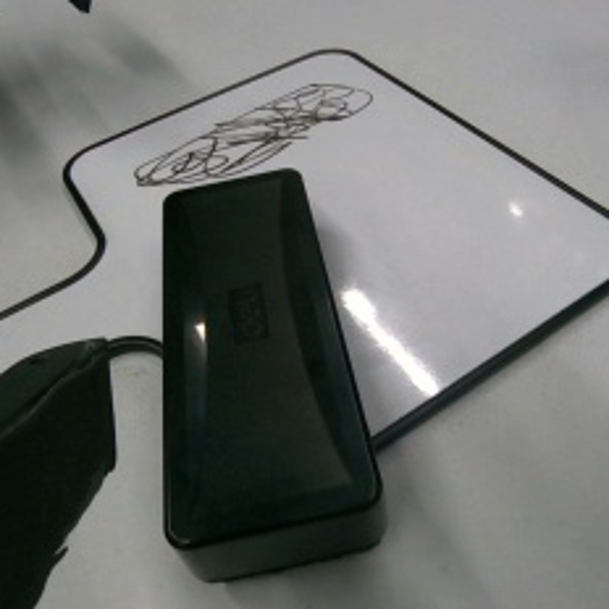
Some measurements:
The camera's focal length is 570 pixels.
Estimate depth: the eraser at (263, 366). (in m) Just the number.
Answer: 0.149
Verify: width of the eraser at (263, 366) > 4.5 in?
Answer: No.
